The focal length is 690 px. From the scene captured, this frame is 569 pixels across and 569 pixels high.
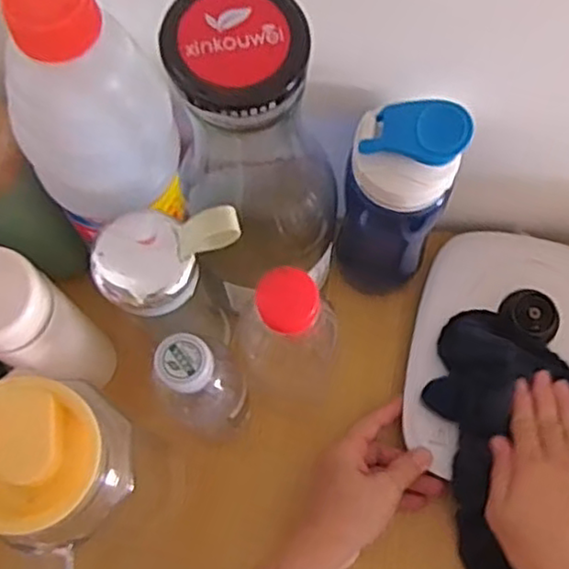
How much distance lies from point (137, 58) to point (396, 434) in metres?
0.318

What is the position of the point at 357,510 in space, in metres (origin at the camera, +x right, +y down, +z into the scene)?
(0.051, 0.157, 0.457)

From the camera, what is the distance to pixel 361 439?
500 millimetres

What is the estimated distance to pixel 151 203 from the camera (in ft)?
1.416

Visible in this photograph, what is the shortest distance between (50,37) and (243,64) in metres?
0.088

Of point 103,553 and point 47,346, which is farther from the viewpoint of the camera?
point 103,553

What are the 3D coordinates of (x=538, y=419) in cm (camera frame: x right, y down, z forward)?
(18.9, 10.1, 49.3)

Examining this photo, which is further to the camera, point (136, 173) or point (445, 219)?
point (445, 219)

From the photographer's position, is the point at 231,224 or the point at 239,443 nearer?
the point at 231,224

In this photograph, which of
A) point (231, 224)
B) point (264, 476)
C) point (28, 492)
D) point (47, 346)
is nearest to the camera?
point (28, 492)

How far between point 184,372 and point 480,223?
1.037 ft

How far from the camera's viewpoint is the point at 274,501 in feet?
1.814

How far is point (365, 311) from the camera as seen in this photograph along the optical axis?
0.572 meters

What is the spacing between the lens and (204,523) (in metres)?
0.535

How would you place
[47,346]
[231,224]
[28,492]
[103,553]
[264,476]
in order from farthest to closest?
[264,476] → [103,553] → [47,346] → [231,224] → [28,492]

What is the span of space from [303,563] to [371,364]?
0.620 feet

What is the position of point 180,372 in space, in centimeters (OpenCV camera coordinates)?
(-5.9, 5.1, 39.5)

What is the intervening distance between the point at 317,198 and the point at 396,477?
0.660 feet

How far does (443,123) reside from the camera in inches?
15.46

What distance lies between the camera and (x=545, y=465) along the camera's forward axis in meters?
0.457

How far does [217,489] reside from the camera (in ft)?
1.773

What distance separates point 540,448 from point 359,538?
14.4 cm

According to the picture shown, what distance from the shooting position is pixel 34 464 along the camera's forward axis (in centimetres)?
33.4
